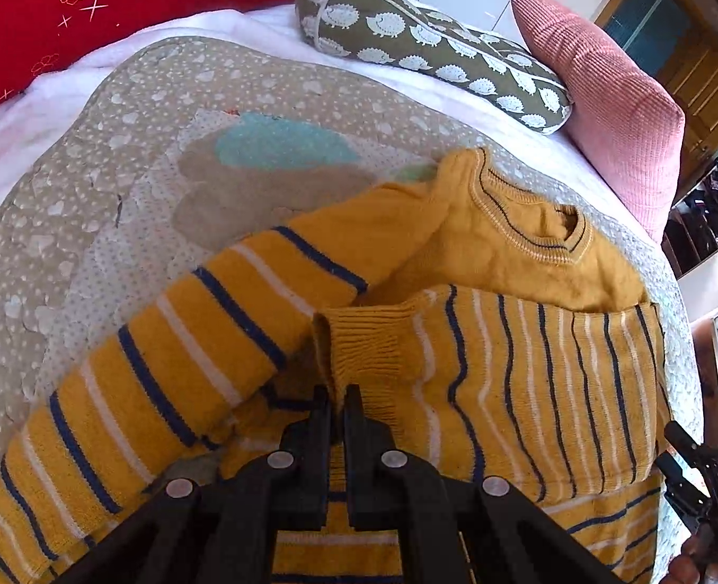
(1) Where in the image do you see a green hedgehog-print pillow, and how far from the camera (in centimeters)?
Solution: (424,42), 29.0 cm
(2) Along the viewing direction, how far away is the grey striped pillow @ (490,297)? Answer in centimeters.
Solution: Not in this picture.
(3) What's the distance to the small mustard sweater @ (492,264) from the camera position? Answer in centimeters.
Solution: 19.8
(4) Distance, the point at (431,262) to the point at (223,350)? Answer in centimeters.
Solution: 12.2
(5) Would you say the point at (277,218) sits under 7.8 cm away from the camera? Answer yes or no.
Solution: No.
